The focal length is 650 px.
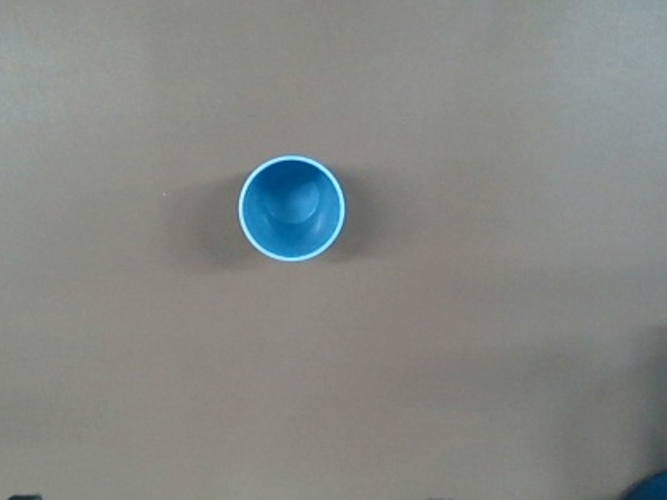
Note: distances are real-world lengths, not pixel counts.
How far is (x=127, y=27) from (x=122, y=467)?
415 millimetres

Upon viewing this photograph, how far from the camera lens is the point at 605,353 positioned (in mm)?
631

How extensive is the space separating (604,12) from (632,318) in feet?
0.906

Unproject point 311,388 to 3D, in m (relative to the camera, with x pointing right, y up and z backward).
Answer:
(-0.022, -0.134, -0.618)

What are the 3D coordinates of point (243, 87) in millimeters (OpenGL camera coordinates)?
(-80, 141, -567)

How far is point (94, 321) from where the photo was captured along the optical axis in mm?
593

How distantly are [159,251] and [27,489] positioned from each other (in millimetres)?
284

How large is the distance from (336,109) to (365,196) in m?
0.081

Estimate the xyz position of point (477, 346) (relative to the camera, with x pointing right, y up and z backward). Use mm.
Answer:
(135, -92, -622)

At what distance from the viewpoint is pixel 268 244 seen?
51.3 centimetres

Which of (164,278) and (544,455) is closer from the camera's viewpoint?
(164,278)

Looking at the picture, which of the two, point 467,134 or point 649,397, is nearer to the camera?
point 467,134

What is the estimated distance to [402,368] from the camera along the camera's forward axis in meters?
0.621

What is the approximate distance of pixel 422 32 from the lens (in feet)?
1.869

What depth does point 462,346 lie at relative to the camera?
0.621 meters

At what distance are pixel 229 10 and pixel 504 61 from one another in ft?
0.787

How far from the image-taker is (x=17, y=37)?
21.51 inches

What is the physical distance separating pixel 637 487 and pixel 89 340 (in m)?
0.559

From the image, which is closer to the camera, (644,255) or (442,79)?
(442,79)

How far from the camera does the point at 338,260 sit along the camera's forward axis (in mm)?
599

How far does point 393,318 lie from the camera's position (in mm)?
611
